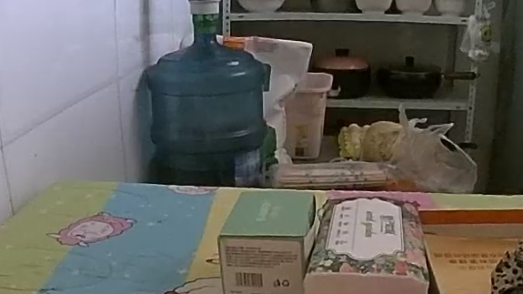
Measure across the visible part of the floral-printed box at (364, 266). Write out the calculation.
True size ~ 8.2 cm
Endpoints: (308, 265), (427, 269)
Size in the image = sqrt((427 - 308)**2 + (269 - 265)**2) = 119 px
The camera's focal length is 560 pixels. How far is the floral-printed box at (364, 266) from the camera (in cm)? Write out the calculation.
Distance = focal length * true size / size in the image = 560 * 8.2 / 119 = 38.6 cm
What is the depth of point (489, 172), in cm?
247.3
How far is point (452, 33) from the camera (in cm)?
236.2
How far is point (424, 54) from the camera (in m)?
2.39
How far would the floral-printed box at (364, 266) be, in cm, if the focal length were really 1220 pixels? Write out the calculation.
Distance = focal length * true size / size in the image = 1220 * 8.2 / 119 = 84.1 cm
